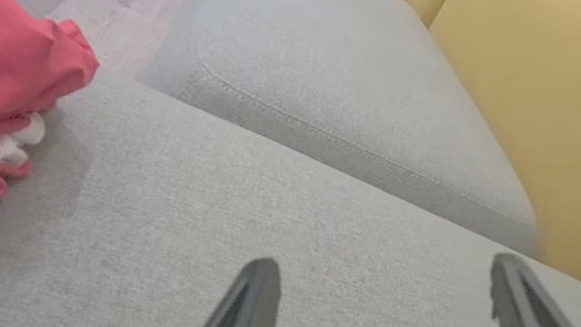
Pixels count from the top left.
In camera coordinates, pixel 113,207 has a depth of 31.2 centimetres.
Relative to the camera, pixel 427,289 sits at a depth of 37.1 centimetres.
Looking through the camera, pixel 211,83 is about 63.0 centimetres away.
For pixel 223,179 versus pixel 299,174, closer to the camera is pixel 223,179.
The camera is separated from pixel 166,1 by 169.9 centimetres.
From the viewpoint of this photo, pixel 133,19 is 149.1 centimetres away.
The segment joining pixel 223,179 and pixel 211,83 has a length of 27.0 centimetres.
